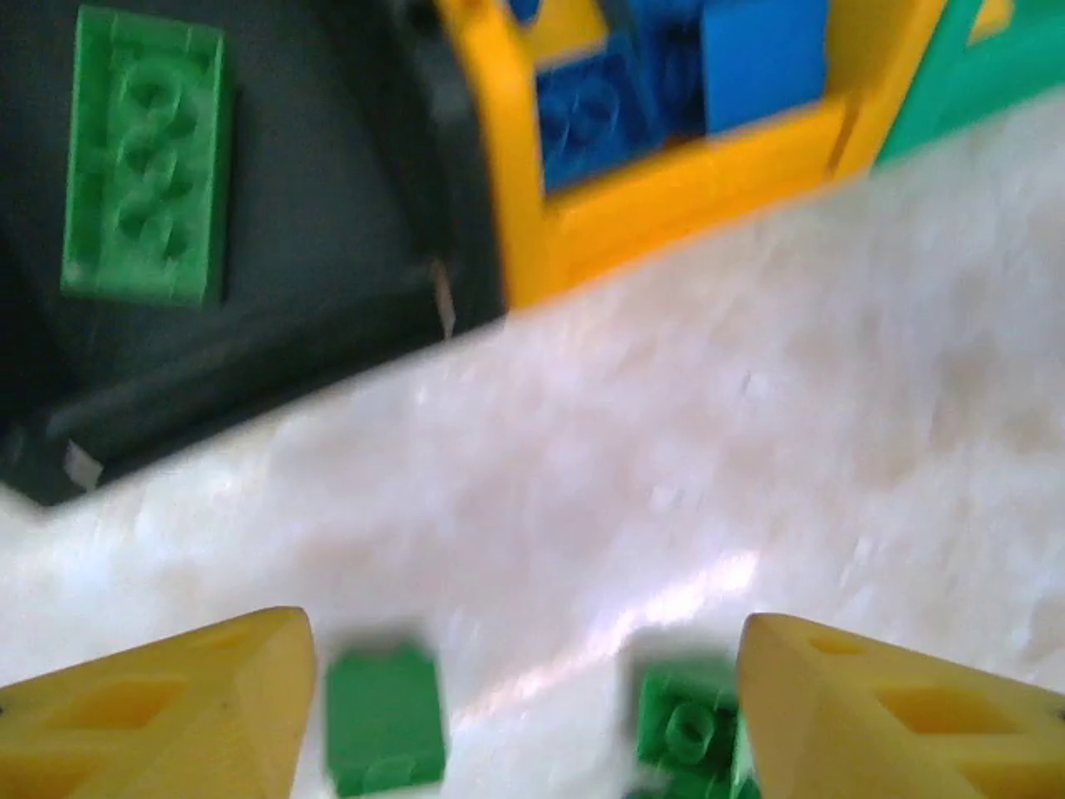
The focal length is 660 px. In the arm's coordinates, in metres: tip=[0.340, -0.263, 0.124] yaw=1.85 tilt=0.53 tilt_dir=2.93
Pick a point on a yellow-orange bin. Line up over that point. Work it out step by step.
Yellow-orange bin: at (559, 240)
Spot straight below the gripper: (430, 521)
Gap right in the image: about 0.024 m
Gap up in the image: about 0.074 m
Image right, in the arm's axes = (cos(yaw), sin(yaw)) = (cos(1.85), sin(1.85)) = (-0.276, 0.961)
Image up, in the arm's axes = (-sin(yaw), cos(yaw)) = (-0.961, -0.276)
Move = gap right * image right + gap up * image up = 0.024 * (-0.276, 0.961) + 0.074 * (-0.961, -0.276) = (-0.078, 0.003) m
Goal = tip + move = (0.340, -0.263) + (-0.078, 0.003) = (0.262, -0.260) m
Distance to move = sqrt((-0.078)^2 + 0.003^2) = 0.078 m
Lined up already (within 0.02 m)? 0.078 >= 0.02, so no
